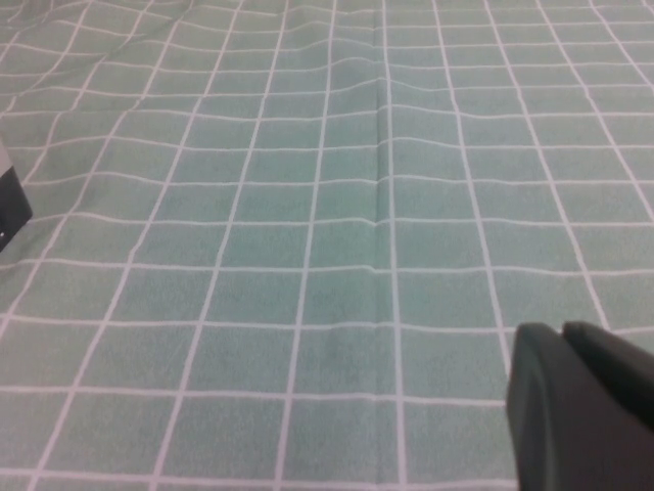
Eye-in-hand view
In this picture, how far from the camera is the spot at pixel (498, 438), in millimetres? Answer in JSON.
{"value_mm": 246}

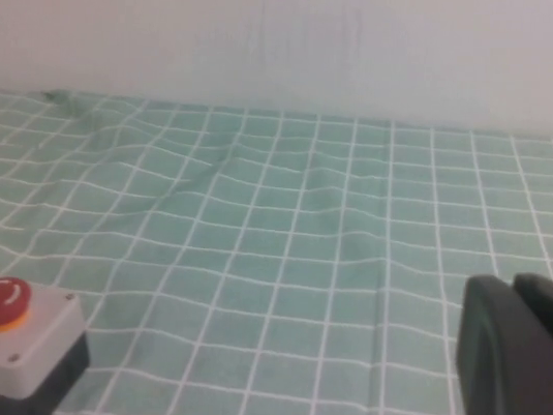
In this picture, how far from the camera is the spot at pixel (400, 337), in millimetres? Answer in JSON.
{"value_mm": 489}

